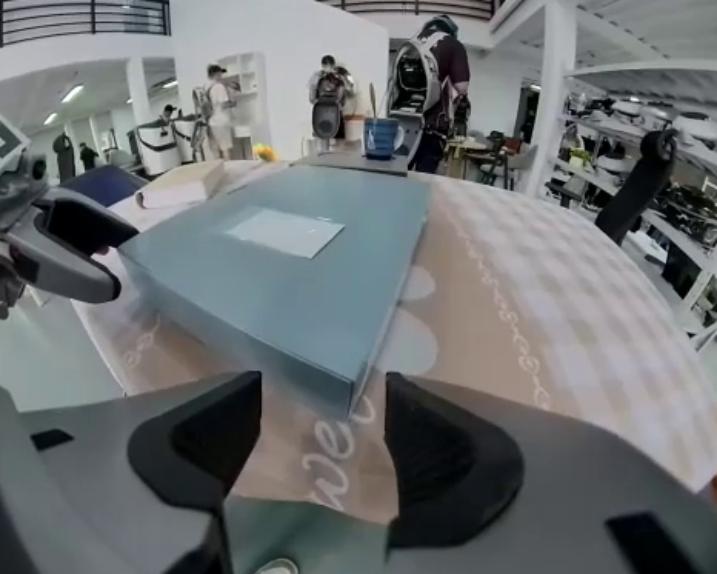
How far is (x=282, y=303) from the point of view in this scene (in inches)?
4.64

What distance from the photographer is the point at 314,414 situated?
0.131 metres

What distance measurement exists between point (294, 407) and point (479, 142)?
4030mm

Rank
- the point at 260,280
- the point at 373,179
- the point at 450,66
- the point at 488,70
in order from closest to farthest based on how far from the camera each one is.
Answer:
the point at 260,280 → the point at 373,179 → the point at 450,66 → the point at 488,70

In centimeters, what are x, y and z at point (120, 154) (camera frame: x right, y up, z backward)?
(-361.7, 197.7, -211.2)

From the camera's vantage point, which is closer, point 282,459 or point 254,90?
point 282,459

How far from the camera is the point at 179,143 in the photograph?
2.861 meters

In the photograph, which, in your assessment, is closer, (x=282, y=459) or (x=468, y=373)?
(x=282, y=459)

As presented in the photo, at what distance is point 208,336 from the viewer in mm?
133

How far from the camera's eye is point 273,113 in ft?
9.396

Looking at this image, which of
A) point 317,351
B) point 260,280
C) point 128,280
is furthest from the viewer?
point 128,280

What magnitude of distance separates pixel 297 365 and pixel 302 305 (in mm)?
31

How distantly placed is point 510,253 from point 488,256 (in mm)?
43

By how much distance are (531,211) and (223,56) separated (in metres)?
4.540

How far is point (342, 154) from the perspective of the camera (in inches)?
19.78

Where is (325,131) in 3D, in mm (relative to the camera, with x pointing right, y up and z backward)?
(-333, 1741, -2249)

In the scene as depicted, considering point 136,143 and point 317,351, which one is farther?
point 136,143

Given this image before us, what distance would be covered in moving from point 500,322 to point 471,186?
1.511 feet

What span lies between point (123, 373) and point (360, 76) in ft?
12.034

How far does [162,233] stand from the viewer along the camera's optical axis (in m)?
0.164

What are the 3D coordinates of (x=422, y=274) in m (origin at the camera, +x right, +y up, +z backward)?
(0.068, 0.012, -0.246)

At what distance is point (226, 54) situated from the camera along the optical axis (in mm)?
2194

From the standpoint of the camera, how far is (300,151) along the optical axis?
10.627 ft
